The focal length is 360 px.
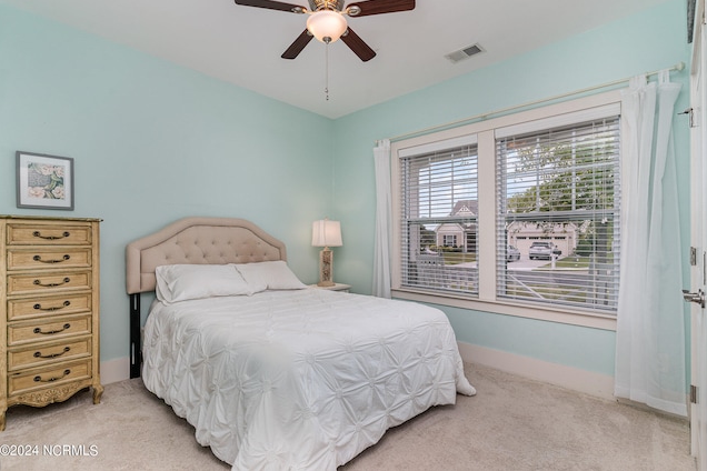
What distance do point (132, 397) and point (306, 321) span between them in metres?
1.57

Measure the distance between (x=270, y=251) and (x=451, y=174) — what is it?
212 centimetres

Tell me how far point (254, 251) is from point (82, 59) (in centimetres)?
216

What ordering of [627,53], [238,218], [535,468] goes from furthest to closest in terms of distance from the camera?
[238,218] > [627,53] > [535,468]

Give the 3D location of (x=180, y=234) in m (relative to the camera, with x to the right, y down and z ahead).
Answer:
(-1.60, -0.01, 3.30)

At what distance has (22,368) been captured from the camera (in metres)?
2.23

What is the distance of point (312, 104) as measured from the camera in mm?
4325

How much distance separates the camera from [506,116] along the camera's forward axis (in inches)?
126

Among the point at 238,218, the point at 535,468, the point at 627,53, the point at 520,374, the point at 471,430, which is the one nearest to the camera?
the point at 535,468

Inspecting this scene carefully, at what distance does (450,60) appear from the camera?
3.24 m

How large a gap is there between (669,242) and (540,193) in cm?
93

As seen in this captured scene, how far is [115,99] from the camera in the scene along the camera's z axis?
2998 mm

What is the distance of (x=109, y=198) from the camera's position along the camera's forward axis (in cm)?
297

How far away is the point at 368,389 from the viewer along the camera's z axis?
1955 mm

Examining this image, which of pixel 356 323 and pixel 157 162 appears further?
pixel 157 162

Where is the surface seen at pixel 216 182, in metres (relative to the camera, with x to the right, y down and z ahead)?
(-1.41, -0.54, 3.65)

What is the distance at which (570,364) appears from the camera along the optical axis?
9.30ft

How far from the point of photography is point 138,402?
2574mm

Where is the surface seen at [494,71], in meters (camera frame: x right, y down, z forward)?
(1.30, -1.52, 3.29)

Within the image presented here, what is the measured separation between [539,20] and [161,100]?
10.6 ft

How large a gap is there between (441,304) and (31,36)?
408 cm

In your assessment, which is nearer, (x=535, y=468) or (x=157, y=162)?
(x=535, y=468)

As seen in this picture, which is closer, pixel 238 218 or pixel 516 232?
pixel 516 232
